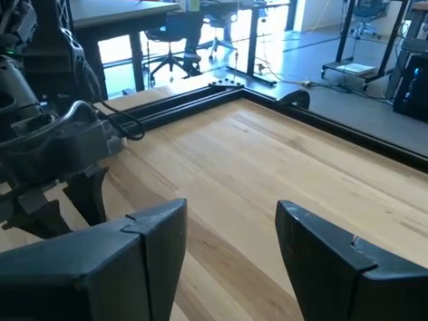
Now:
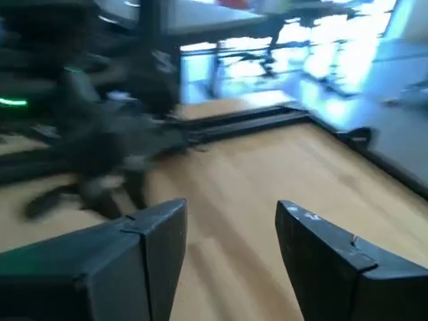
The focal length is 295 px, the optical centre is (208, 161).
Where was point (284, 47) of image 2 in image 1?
[202, 48]
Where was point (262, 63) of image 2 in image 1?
[183, 66]
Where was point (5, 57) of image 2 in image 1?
moved
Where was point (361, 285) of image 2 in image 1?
on the gripper
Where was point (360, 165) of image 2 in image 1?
[300, 128]
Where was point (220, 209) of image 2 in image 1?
[168, 195]
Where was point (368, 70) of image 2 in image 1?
[282, 59]
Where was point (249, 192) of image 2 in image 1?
[197, 173]
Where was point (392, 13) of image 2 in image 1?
[290, 6]
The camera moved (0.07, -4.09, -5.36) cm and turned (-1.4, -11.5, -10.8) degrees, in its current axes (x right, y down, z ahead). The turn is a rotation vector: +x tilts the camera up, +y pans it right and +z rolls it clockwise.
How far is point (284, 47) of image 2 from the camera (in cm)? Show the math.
In image 1: (202, 48)
Lens distortion: small
Corrected for the turn = (202, 48) rotated by (1.4, 11.5, 10.8) degrees = (285, 43)
Disparity in y = 43 - 47 = -4 px, too small to triangulate
Depth by eye ≈ 371.5 cm
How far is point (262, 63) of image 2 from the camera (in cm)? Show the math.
In image 1: (183, 66)
Lens distortion: small
Corrected for the turn = (183, 66) rotated by (1.4, 11.5, 10.8) degrees = (261, 60)
Disparity in y = 60 - 63 = -3 px, too small to triangulate
Depth by eye ≈ 329.4 cm
